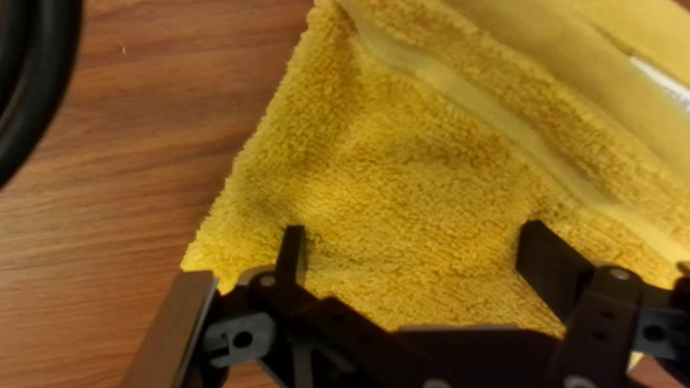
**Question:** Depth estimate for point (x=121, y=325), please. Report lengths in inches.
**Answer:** 8.3

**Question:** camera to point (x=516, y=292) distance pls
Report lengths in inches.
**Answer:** 6.5

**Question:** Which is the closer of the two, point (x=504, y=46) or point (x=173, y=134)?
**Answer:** point (x=504, y=46)

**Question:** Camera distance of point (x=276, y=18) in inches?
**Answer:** 6.0

